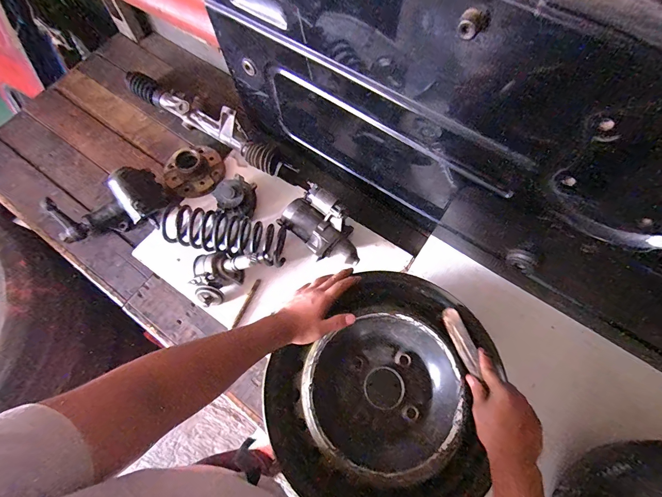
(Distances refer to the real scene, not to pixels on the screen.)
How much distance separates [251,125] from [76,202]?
0.483 meters

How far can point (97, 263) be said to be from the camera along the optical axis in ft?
2.540

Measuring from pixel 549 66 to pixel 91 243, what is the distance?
1.015m

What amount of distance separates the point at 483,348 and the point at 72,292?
864 mm

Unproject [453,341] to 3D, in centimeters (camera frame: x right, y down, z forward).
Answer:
(20.0, 15.1, 56.5)

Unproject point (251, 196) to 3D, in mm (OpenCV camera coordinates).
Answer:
(-187, -124, 818)

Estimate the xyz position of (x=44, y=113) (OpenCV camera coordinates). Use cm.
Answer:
(-76.1, -35.8, 91.9)

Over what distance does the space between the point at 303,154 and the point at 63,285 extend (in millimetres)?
617

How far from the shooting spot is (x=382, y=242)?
808 millimetres

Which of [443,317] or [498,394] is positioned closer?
[498,394]

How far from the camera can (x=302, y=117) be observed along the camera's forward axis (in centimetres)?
78.5

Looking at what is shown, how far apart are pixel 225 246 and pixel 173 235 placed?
112 mm

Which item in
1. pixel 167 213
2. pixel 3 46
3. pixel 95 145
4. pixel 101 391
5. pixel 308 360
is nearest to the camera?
pixel 101 391

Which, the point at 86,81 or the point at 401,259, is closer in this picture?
the point at 401,259

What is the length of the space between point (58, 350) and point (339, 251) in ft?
2.169

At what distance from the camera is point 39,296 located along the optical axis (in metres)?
0.756

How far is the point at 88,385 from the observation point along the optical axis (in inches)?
12.68

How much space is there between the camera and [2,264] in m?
0.733

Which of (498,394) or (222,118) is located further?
(222,118)

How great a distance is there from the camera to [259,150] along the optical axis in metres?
0.840

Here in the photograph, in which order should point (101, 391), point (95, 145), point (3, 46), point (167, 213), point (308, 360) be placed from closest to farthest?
point (101, 391)
point (308, 360)
point (167, 213)
point (95, 145)
point (3, 46)

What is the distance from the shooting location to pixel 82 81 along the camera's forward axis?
0.956 m

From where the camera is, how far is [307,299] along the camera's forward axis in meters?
0.548
